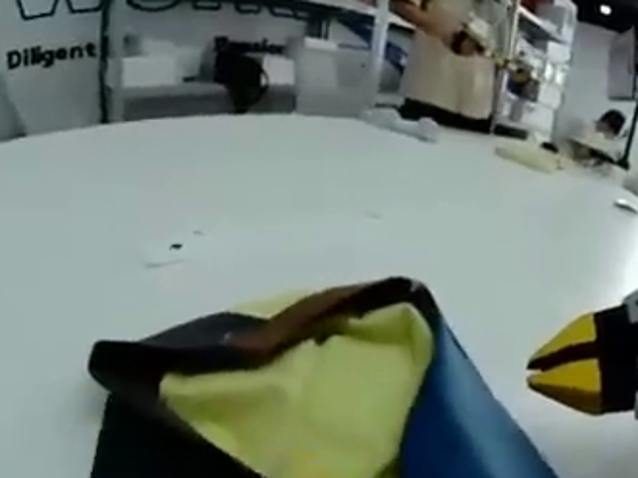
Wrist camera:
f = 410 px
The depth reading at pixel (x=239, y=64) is 200.0 cm.
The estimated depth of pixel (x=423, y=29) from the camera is 123.6 cm.
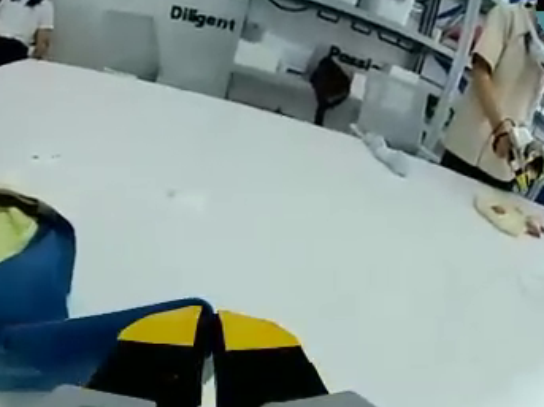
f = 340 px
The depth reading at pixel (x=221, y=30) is 228.0 cm.
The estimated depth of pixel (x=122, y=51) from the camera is 168.7 cm.
